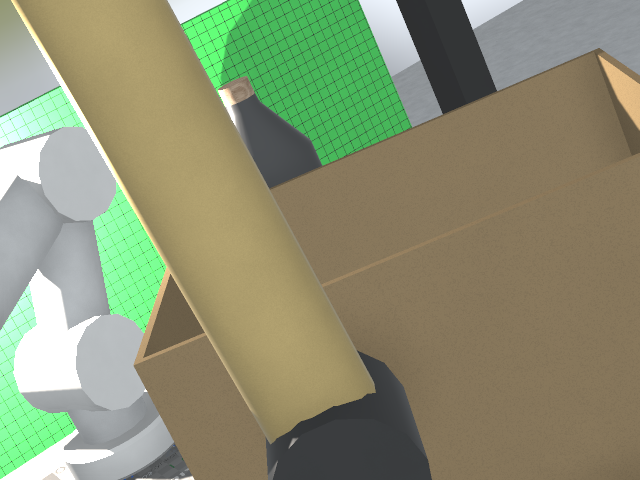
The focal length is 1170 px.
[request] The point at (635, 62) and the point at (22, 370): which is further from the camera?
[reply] Comparing the point at (635, 62) with the point at (22, 370), the object at greater depth is the point at (635, 62).
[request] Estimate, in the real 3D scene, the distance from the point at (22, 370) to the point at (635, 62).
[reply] distance from the point at (22, 370) to the point at (635, 62) is roughly 366.9 cm
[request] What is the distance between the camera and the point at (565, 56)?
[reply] Relative to the camera, the point at (565, 56) sits at a depth of 495.0 cm.
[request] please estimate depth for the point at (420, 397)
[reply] The camera's distance to the point at (420, 397) comes out to 78.2 cm.
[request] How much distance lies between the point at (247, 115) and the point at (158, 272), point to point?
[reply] The distance from the point at (247, 115) to the point at (158, 272) is 36.6 cm.
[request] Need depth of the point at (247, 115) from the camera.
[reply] In this image, the depth of the point at (247, 115) is roughly 106.2 cm.
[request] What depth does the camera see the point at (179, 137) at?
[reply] The range from the camera to the point at (179, 137) is 61.0 cm.
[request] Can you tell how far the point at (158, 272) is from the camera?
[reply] The point at (158, 272) has a depth from the camera of 137.2 cm.
